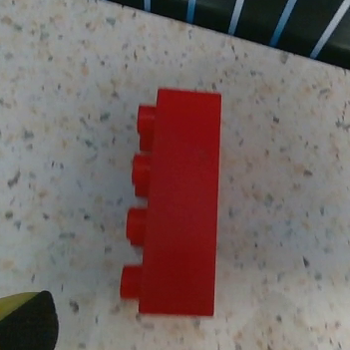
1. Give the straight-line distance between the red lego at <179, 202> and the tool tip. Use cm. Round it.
3
